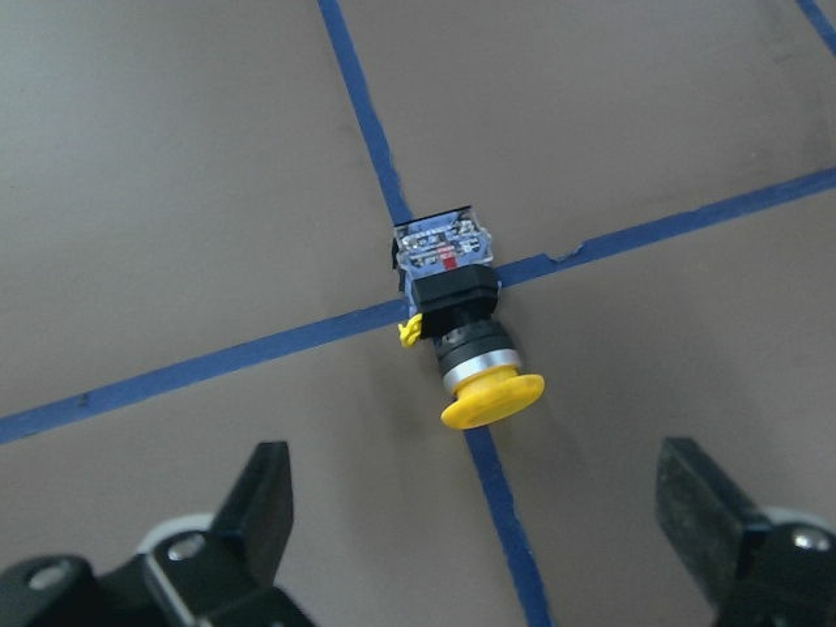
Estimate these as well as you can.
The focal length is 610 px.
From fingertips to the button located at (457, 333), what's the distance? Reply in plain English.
The button located at (457, 333) sits 64 millimetres from the gripper's fingertips.
